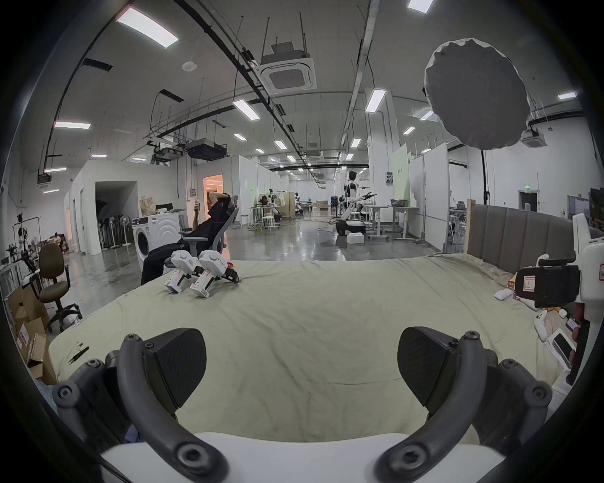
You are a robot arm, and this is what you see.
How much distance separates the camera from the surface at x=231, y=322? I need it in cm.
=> Approx. 48.0 cm
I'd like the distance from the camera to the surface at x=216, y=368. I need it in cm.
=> Approx. 30.2 cm
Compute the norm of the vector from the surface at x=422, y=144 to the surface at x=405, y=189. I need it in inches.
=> Approx. 173.7 in
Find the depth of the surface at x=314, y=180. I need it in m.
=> Approx. 7.052 m
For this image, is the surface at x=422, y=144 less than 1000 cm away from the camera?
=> Yes
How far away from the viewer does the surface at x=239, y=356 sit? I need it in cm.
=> Approx. 35.0 cm
